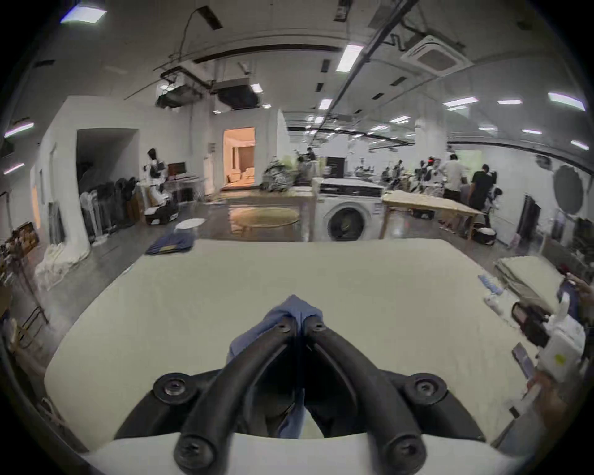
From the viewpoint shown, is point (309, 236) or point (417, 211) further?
point (417, 211)

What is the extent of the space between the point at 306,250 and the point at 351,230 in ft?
2.706

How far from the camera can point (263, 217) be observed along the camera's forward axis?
73.79 inches

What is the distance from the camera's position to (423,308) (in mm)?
502

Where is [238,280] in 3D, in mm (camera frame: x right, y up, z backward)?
(-231, -167, -658)

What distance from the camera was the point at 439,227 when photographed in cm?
319.1

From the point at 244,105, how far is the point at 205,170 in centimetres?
262.0

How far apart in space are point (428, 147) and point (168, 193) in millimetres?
9000

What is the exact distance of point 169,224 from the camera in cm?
305.3

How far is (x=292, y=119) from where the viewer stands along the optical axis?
7.039m

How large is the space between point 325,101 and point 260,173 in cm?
376.1

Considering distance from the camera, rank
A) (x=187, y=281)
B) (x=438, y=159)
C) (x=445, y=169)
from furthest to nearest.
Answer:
(x=438, y=159), (x=445, y=169), (x=187, y=281)

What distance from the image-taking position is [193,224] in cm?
159.7

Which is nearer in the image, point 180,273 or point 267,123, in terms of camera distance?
point 180,273

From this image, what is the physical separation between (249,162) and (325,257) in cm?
632.8

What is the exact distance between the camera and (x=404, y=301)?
547 mm

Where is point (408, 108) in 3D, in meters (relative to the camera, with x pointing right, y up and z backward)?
(4.914, 5.700, -5.342)

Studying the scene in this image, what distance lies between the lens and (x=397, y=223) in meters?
3.393

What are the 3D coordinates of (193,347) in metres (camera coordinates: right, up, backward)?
(-0.276, -0.293, -0.357)

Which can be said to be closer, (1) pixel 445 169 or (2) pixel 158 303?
(2) pixel 158 303

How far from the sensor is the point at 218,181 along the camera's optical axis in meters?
5.967

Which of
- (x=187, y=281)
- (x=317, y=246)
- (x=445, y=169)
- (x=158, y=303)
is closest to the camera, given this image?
(x=158, y=303)

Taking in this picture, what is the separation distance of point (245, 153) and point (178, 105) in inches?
123.59
